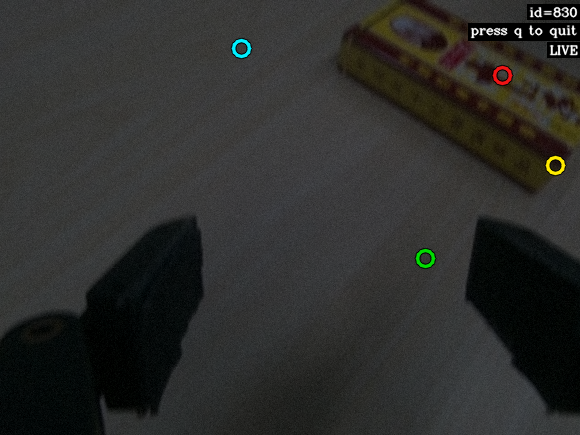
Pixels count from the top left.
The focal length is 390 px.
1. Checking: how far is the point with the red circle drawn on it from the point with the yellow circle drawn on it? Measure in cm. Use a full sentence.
The direct distance between the point with the red circle drawn on it and the point with the yellow circle drawn on it works out to 5.5 cm.
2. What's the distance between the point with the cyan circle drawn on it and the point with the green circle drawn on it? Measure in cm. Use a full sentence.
Measured in 3D, the distance from the point with the cyan circle drawn on it to the point with the green circle drawn on it is 15.5 cm.
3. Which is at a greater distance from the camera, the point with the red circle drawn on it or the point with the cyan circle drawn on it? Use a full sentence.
Of the two, the point with the red circle drawn on it and the point with the cyan circle drawn on it, the farther is the point with the cyan circle drawn on it.
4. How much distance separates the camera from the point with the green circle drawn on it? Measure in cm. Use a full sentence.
The point with the green circle drawn on it is at a depth of 16.1 cm.
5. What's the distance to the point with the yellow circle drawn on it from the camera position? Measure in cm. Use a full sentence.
The point with the yellow circle drawn on it appears at a camera distance of 16.4 cm.
